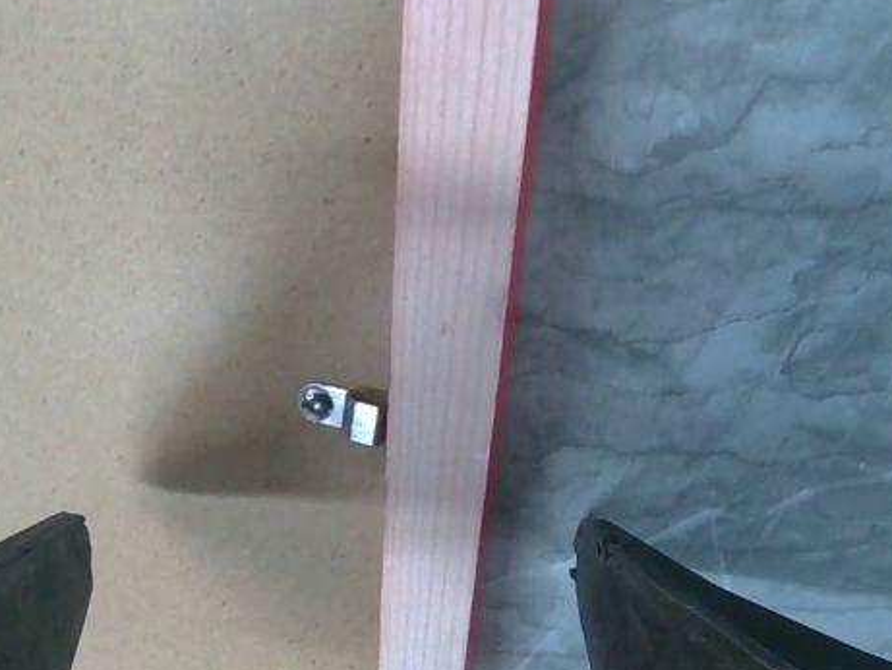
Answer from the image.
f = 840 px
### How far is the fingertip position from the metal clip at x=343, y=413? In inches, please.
0.9 inches

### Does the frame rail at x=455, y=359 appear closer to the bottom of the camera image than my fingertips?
no

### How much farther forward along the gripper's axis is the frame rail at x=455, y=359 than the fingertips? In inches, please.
0.5 inches

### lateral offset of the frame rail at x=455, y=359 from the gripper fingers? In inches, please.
right: 0.8 inches

